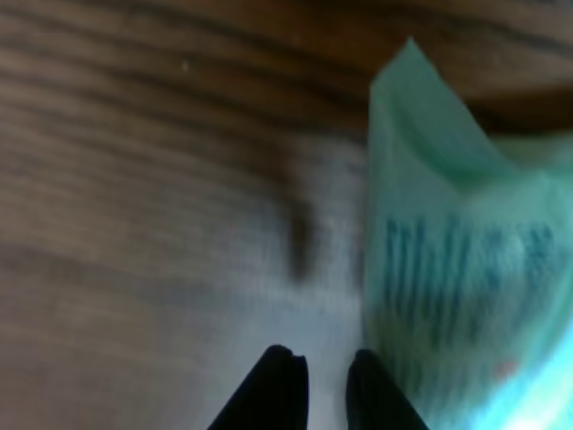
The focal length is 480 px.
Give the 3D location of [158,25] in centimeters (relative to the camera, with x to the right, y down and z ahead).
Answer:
(-2.1, -3.2, 8.0)

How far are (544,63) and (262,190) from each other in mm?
55

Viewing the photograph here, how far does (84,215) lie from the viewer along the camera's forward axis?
0.341 ft

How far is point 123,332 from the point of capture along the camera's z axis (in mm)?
123

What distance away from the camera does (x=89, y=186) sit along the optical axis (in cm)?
10.0

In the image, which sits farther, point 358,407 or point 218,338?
point 218,338

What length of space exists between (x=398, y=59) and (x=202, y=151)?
0.040 meters

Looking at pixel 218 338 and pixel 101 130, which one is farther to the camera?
pixel 218 338

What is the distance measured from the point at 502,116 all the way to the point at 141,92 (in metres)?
0.064

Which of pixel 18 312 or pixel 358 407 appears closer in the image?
pixel 358 407

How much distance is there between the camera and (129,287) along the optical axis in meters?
0.114

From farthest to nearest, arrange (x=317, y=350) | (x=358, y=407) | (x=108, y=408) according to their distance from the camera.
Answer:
(x=108, y=408) > (x=317, y=350) > (x=358, y=407)

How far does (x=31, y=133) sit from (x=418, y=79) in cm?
7.3

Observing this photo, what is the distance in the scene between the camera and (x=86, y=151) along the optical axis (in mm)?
95

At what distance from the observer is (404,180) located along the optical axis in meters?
0.079

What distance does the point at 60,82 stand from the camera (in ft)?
0.288

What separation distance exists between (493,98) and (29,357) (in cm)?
13.1

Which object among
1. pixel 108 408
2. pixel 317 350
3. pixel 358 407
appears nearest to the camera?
pixel 358 407

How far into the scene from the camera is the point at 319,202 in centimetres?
9.4

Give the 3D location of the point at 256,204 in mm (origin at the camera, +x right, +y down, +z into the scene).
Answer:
(-6, -2, 97)

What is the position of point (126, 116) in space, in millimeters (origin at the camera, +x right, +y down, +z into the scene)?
(-29, -18, 90)

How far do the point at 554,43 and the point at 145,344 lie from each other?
4.40 inches

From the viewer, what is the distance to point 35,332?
0.127 metres
